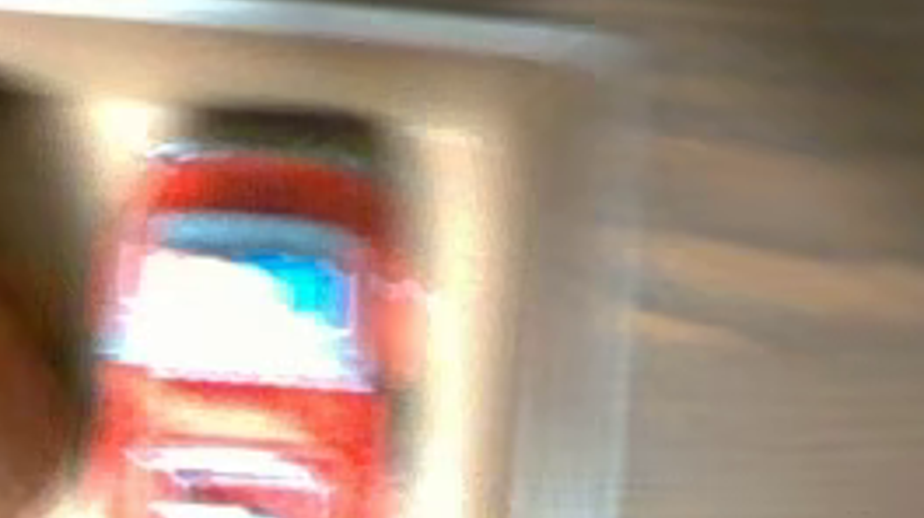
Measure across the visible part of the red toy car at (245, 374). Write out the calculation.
Physical size: about 5.5 cm
Edges: (104, 364), (393, 385)
Size in the image = sqrt((393 - 104)^2 + (385 - 364)^2) = 290 px
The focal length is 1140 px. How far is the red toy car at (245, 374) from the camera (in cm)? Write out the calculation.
Distance from the camera = focal length * physical size / size in the image = 1140 * 5.5 / 290 = 21.6 cm
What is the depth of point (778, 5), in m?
0.283
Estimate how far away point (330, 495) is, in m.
0.211
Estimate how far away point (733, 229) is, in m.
0.278
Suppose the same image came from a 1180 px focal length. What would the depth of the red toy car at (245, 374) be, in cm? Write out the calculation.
Distance from the camera = focal length * physical size / size in the image = 1180 * 5.5 / 290 = 22.4 cm
